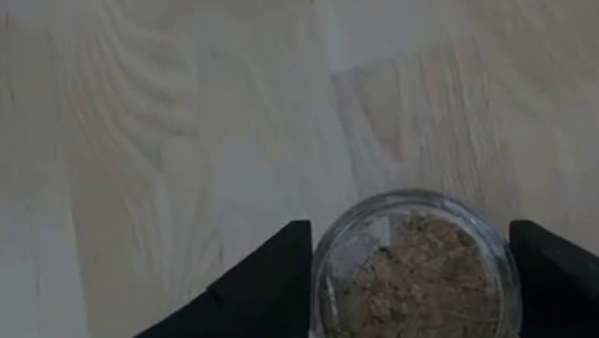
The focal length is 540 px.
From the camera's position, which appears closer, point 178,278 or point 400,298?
point 400,298

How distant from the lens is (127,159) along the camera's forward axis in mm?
171

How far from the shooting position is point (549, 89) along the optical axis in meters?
0.145

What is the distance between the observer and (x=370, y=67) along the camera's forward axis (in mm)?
157

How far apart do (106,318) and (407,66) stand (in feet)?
0.377

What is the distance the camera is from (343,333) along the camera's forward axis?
0.094m

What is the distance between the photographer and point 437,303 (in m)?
0.090

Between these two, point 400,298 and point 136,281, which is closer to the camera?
point 400,298

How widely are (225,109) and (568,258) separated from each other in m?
0.110

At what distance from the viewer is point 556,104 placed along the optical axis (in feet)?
0.471

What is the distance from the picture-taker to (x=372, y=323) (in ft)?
0.302

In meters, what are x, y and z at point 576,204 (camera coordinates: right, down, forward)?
(0.075, 0.010, 0.139)

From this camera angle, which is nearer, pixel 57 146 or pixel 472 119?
pixel 472 119

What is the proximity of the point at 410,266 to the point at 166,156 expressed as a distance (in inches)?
3.90

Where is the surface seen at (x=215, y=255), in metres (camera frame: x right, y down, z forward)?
(-0.024, 0.025, 0.161)

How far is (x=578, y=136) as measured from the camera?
141 millimetres

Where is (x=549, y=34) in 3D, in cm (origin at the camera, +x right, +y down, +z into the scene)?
(7.1, -3.8, 14.6)

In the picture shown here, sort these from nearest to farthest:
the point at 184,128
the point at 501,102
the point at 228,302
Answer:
the point at 228,302
the point at 501,102
the point at 184,128

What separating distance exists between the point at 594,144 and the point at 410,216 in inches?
3.11

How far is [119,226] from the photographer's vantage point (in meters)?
0.169

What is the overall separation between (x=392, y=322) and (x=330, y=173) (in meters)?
0.070

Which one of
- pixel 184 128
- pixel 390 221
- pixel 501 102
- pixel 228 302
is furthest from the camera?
pixel 184 128

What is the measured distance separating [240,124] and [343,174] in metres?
0.035
